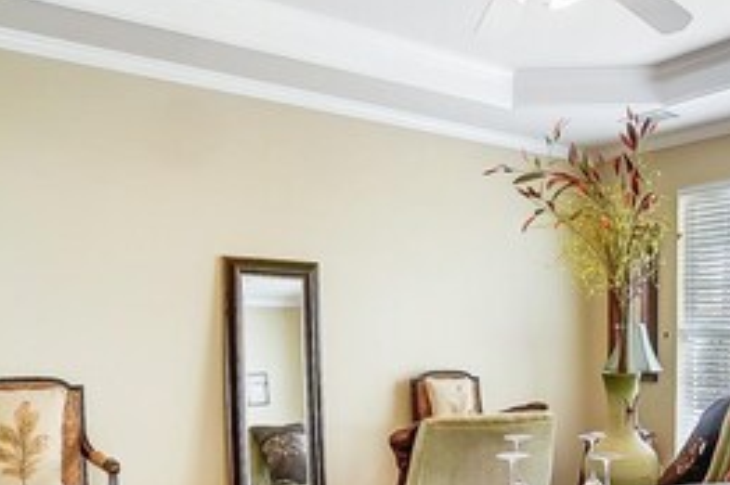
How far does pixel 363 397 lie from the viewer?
192 inches

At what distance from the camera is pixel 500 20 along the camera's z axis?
4102 millimetres

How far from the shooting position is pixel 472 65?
4.77 meters

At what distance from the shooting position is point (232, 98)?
189 inches

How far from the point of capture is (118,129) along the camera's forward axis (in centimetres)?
455

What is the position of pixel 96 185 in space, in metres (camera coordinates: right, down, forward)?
(-1.28, -0.24, 4.47)

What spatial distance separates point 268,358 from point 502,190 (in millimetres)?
2036

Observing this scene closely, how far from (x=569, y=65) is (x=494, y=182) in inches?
41.5

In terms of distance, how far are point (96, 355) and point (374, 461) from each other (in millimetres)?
1662

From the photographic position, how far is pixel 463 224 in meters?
5.36

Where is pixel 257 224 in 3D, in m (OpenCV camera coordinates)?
(-0.56, -0.07, 4.76)

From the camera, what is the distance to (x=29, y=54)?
14.6 feet

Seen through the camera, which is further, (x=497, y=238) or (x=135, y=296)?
(x=497, y=238)

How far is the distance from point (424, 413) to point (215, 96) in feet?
7.16

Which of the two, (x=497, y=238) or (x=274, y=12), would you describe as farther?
(x=497, y=238)

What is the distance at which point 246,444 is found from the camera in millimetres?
4461

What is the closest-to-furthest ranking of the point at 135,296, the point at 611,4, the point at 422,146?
1. the point at 611,4
2. the point at 135,296
3. the point at 422,146

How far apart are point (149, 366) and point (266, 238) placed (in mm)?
954

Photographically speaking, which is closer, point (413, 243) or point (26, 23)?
point (26, 23)

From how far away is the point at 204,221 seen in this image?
4.65 m

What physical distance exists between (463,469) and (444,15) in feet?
8.71

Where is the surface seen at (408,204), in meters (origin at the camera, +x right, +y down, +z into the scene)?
(0.32, -0.23, 5.20)

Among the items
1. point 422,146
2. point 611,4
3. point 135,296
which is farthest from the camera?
point 422,146
